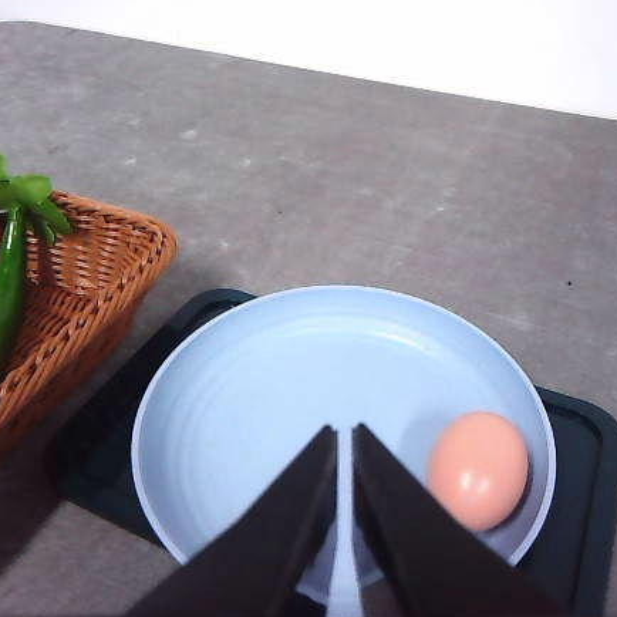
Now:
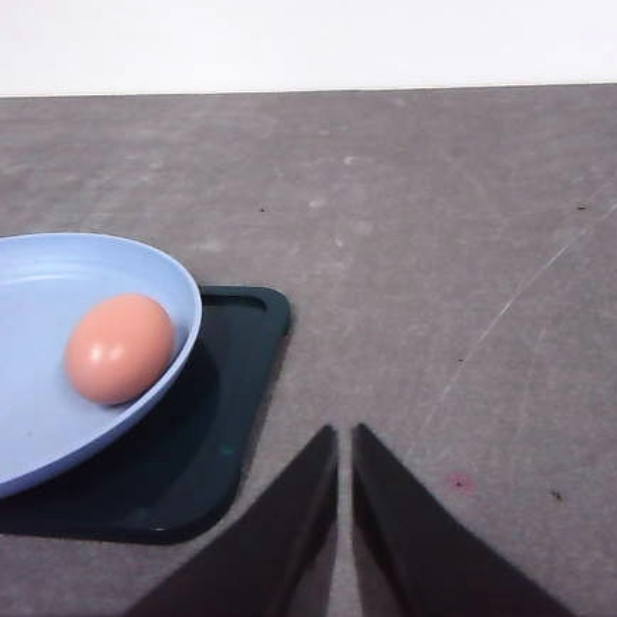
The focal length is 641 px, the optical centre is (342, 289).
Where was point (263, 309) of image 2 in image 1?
[596, 435]
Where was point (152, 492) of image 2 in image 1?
out of view
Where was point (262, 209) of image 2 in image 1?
[569, 282]
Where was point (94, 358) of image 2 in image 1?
[463, 487]
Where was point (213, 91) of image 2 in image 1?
[498, 99]
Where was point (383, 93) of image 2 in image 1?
out of view
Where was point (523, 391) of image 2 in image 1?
out of view
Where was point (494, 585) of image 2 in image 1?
on the gripper
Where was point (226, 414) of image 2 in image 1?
[571, 569]
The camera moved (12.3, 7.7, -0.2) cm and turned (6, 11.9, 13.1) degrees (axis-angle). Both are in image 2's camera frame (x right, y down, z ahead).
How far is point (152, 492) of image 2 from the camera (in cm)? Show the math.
Same point in image 1: out of view, so can't triangulate
Depth by eye ~ 25.7 cm
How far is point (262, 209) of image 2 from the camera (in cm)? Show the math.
Same point in image 1: (569, 282)
Lens distortion: small
Without the rotation = (569, 282) rotated by (-6, -11.9, -13.1) degrees = (429, 313)
Disparity in x = 429 - 262 = 167 px
Pixels from centre = 429 - 342 = 87 px
Depth = (focal length * move right - pixels from centre * move ahead) / disparity = (641 * 12.3 - 87 * (-0.2)) / 167 = (7884.3 - (-17.4)) / 167 = 7901.7 / 167 = 47.3 cm
